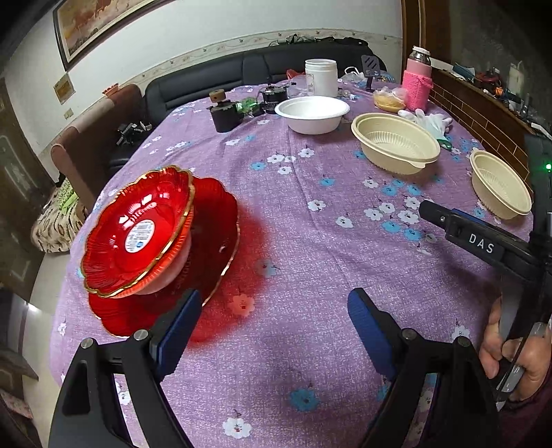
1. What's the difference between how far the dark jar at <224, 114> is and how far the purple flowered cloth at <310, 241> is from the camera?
16.0 centimeters
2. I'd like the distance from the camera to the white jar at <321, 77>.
41.8 centimeters
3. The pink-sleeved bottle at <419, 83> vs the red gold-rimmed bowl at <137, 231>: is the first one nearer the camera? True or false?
False
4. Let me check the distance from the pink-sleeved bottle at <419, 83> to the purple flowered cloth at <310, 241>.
50.5 centimeters
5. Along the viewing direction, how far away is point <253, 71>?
113.8 centimeters
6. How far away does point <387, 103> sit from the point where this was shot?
39.1 centimeters
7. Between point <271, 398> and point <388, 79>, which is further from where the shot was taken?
Point <388, 79>
